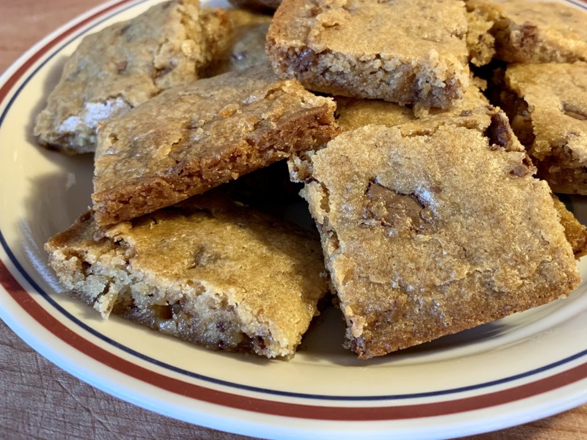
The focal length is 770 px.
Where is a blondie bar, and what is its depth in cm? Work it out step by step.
Position in the image: (198, 274)
Edge pixels: (48, 252), (326, 290)
Apparent size = √((326 − 48)² + (290 − 252)²) = 281 px
Real size ≈ 7.4 cm
Depth = focal length × real size / apparent size = 770 × 7.4 / 281 = 20.3 cm
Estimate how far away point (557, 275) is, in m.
0.194
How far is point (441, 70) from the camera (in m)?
0.222
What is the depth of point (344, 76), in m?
0.231
